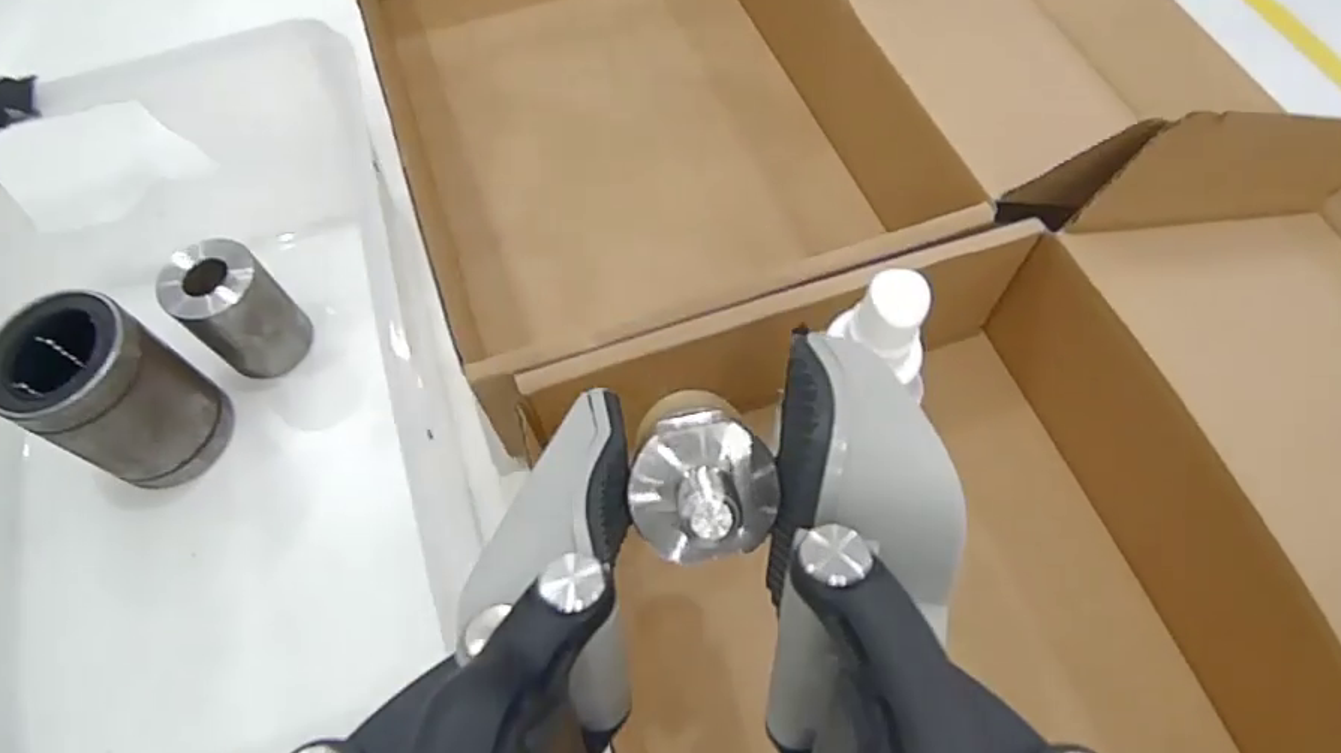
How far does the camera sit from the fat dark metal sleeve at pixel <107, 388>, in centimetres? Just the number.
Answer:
23.5
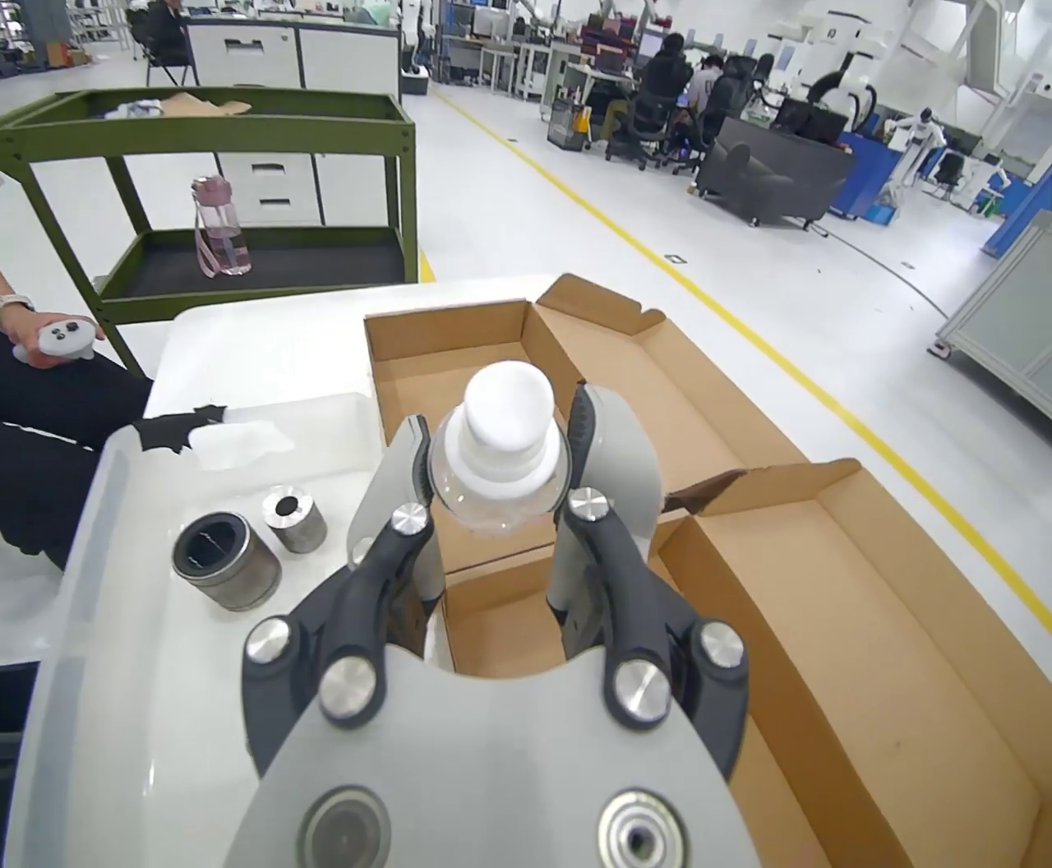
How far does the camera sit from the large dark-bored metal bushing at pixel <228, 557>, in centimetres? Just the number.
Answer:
26.0
